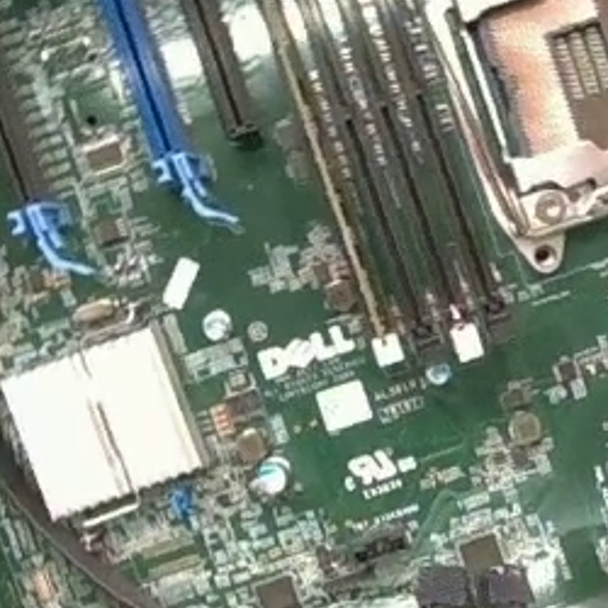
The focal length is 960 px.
**Question:** Check whether the width of the heatsink @ 103,417 is under 30 mm.
**Answer:** no

**Question:** Let me know the depth of the heatsink @ 103,417. Report lengths in mm.
**Answer:** 261 mm

**Question:** Please tell me the depth of the motherboard as seen from the camera. Report lengths in mm.
**Answer:** 264 mm

